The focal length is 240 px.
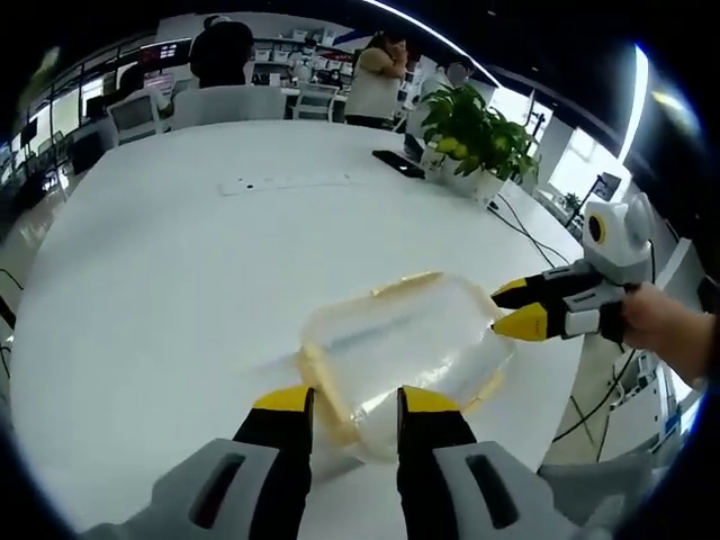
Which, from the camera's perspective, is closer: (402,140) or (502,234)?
(502,234)

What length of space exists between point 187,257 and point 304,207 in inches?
7.54

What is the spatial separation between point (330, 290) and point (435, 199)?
40.7 centimetres

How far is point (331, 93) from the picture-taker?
2.235m

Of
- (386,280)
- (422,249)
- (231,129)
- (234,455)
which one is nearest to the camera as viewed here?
(234,455)

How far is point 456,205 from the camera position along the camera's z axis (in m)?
0.548

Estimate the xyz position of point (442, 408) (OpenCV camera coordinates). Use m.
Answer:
(0.036, 0.053, 0.082)

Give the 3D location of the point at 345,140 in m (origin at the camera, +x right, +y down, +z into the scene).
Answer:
(-0.032, -0.466, 0.702)

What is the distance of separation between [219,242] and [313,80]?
427.2cm

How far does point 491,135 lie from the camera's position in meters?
0.455

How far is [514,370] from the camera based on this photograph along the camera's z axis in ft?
0.806

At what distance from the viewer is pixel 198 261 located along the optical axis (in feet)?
0.757

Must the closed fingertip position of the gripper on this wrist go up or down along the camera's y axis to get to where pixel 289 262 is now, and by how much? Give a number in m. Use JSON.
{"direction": "up", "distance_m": 0.070}

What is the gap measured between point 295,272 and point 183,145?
1.887 ft

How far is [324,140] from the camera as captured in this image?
0.647 meters

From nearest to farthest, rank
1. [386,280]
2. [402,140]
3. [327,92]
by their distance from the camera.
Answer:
[386,280] → [402,140] → [327,92]

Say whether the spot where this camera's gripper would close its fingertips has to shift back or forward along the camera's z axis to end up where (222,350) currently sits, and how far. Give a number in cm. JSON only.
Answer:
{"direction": "forward", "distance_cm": 5.4}

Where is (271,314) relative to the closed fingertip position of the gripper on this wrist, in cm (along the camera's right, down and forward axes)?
(-7.8, -1.7, 9.3)

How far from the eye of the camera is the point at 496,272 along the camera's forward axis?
0.388m

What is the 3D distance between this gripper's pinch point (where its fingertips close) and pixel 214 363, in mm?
127

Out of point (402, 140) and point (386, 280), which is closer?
point (386, 280)

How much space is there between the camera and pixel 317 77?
2.973 m

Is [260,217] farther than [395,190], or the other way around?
[395,190]

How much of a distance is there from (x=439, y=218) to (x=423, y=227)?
2.91 inches

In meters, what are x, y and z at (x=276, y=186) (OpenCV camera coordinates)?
(-0.138, -0.162, 0.378)

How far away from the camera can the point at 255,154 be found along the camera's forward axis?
0.463 meters

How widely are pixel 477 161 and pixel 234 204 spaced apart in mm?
580
